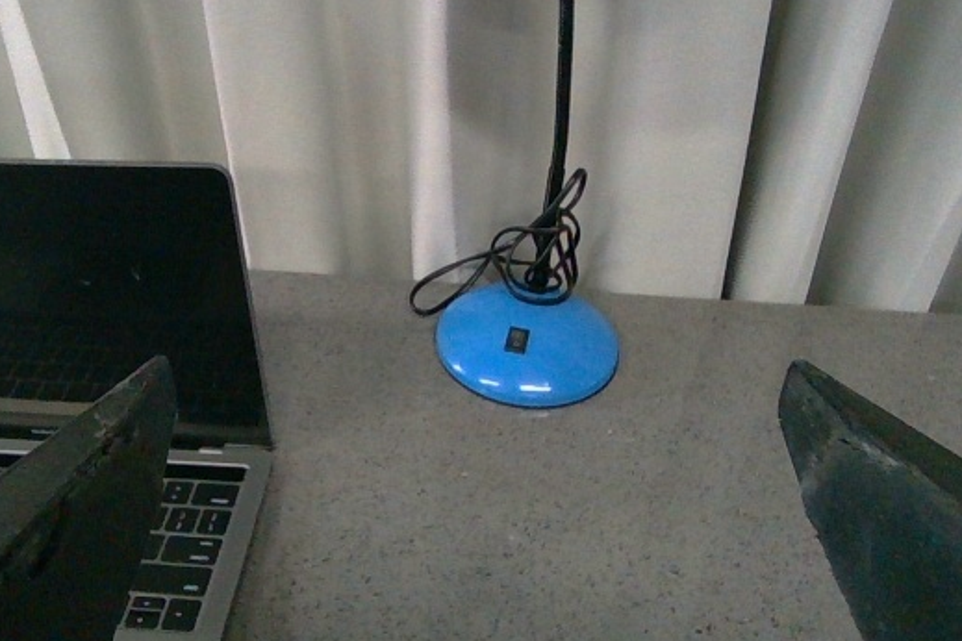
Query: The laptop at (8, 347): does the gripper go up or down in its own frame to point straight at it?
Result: Down.
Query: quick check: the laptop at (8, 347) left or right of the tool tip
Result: Left.
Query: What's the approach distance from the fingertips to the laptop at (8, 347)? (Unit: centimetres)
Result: 27.2 centimetres.
